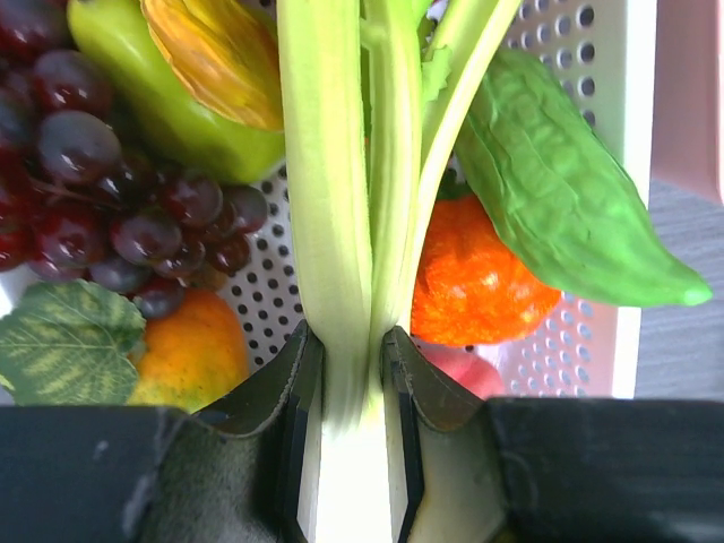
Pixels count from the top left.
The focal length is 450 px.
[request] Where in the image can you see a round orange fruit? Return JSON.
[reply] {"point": [482, 283]}
